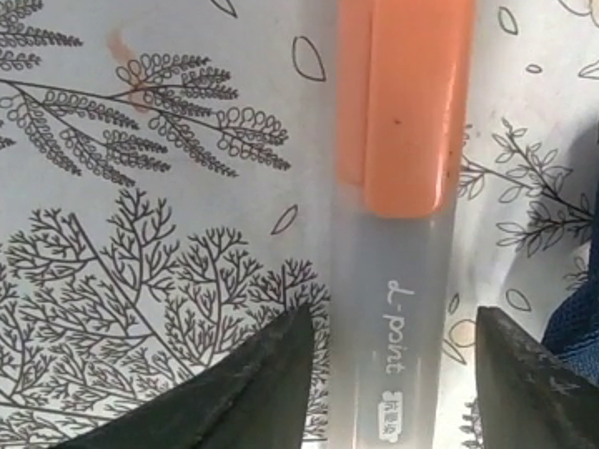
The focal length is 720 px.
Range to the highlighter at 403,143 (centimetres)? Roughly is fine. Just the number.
12
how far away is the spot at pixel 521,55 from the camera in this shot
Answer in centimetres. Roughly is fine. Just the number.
13
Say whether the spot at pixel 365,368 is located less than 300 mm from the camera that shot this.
yes
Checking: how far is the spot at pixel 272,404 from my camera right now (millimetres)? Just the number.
105
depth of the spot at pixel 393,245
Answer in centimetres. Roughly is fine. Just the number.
13
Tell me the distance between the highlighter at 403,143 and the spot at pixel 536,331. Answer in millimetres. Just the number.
66
